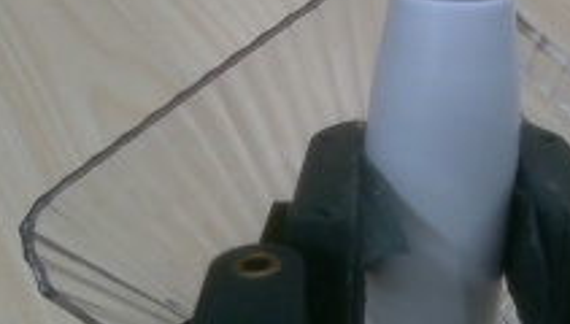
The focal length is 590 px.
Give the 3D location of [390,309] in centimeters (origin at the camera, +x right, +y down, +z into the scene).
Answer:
(1.7, 2.4, 9.4)

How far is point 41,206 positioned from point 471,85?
0.623ft

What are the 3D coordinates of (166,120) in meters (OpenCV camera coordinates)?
(-0.046, -0.017, 0.241)

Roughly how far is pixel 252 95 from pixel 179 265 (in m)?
0.071

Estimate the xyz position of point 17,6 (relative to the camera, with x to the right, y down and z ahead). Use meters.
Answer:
(-0.119, -0.071, 0.282)

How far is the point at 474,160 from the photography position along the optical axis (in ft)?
0.268

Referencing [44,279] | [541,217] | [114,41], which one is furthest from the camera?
[114,41]

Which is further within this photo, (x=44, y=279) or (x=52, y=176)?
(x=52, y=176)

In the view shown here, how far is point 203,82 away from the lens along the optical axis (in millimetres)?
217

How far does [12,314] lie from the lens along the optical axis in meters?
0.217

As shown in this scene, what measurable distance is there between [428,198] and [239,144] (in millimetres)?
152

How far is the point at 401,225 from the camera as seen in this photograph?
0.087m

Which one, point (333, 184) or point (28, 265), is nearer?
point (333, 184)

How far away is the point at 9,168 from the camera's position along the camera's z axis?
0.799 ft

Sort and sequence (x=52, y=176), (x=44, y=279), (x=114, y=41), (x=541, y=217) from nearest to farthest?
(x=541, y=217) < (x=44, y=279) < (x=52, y=176) < (x=114, y=41)

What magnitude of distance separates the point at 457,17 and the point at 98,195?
18.3 cm

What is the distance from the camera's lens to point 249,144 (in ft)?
0.755

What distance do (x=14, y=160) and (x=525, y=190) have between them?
0.697 feet

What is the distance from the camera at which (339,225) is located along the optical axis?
0.073 metres

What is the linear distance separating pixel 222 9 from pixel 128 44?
0.140 ft

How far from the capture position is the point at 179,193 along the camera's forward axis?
0.741 feet

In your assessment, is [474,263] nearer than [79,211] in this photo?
Yes

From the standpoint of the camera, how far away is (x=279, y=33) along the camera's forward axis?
0.251m
